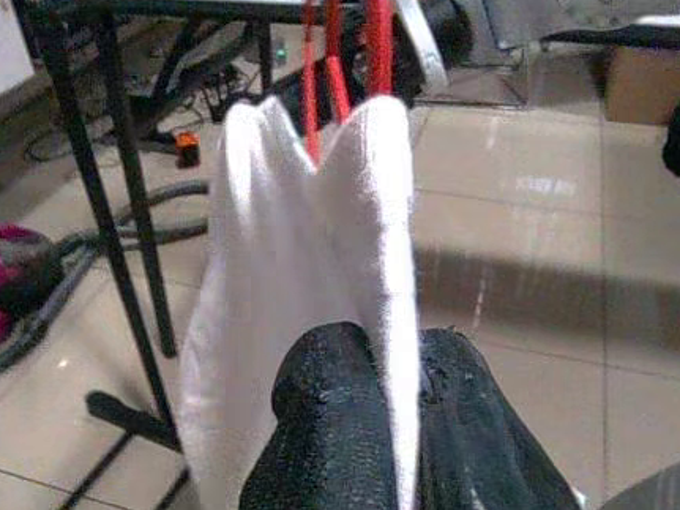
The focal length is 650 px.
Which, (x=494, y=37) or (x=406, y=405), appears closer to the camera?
(x=406, y=405)

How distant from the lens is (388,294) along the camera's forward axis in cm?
7.8

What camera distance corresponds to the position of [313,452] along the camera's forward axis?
0.061m

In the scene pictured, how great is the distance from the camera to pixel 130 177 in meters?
1.045

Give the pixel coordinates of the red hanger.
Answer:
(379, 10)

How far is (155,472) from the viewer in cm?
104.2

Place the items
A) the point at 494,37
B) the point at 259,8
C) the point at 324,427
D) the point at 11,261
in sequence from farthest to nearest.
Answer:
the point at 11,261
the point at 259,8
the point at 494,37
the point at 324,427

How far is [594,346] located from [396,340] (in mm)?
1321

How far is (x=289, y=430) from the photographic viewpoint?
2.57 inches

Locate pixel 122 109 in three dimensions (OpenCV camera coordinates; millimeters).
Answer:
(-330, -218, 985)

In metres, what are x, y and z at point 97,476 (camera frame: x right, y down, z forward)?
(-0.406, 0.369, 1.037)

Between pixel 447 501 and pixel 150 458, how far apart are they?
3.633ft

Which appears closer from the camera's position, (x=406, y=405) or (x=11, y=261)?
(x=406, y=405)

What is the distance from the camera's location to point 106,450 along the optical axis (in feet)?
3.534

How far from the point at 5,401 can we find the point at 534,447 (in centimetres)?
130.2

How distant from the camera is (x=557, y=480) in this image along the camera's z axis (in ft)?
0.217

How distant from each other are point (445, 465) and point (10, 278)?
137.9 cm

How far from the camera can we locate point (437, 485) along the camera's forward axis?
62 millimetres
